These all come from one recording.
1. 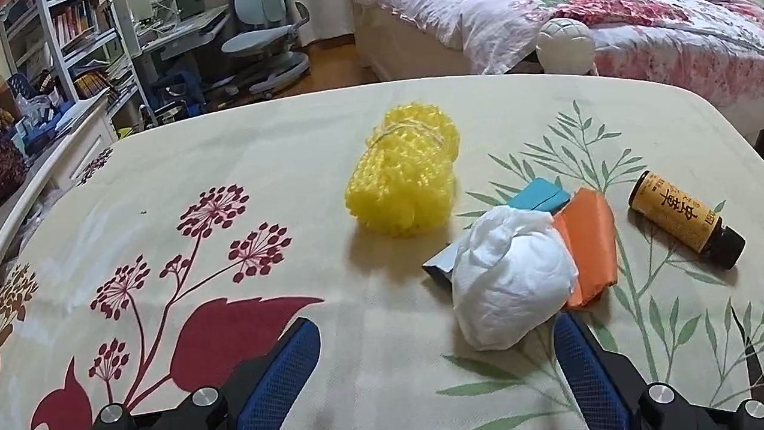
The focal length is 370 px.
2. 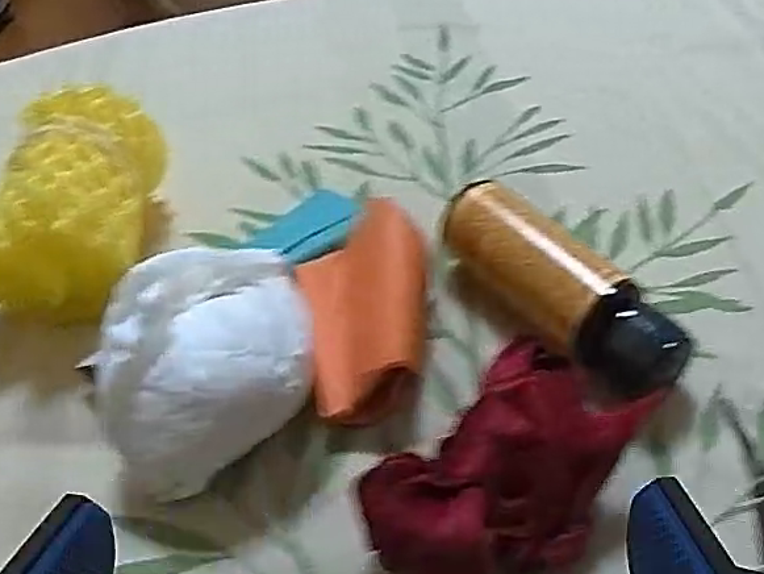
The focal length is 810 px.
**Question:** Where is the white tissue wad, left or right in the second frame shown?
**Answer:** left

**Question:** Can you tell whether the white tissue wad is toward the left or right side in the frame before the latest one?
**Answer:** right

